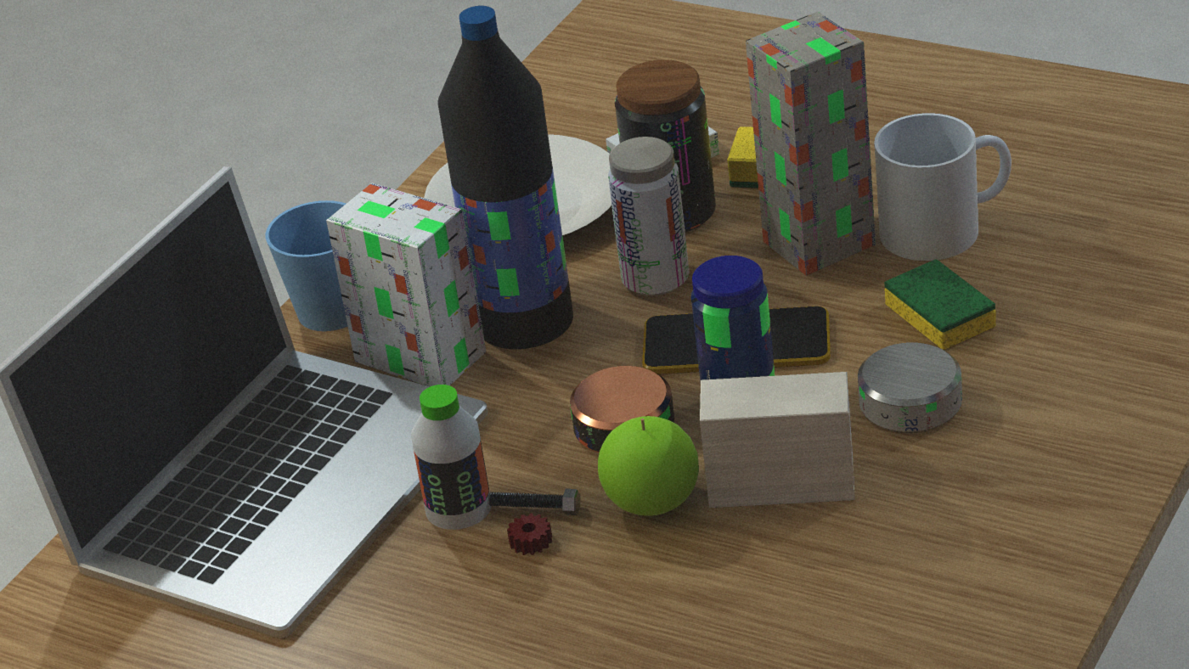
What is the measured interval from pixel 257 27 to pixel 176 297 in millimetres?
1990

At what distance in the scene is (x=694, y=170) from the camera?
2.43m

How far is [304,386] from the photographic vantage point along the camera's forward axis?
2322 mm

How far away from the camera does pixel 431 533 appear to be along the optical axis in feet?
7.10

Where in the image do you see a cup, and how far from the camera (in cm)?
[308, 263], 235.0 cm

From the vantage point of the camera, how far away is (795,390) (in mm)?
2116

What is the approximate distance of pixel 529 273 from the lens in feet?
7.58

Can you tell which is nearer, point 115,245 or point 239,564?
point 239,564

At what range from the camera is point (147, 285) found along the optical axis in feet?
7.21

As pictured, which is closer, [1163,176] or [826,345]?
[826,345]

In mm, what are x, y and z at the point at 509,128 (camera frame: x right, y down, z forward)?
(-70, -170, 2224)

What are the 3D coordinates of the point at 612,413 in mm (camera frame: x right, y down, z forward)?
(15, 65, 2208)

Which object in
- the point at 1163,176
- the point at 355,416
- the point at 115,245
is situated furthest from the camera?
the point at 115,245

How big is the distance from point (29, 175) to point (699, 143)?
1.72m

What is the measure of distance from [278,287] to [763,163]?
4.356 feet

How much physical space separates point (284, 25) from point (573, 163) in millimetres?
1685

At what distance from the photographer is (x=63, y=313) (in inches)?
83.57

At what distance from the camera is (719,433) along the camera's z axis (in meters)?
2.10
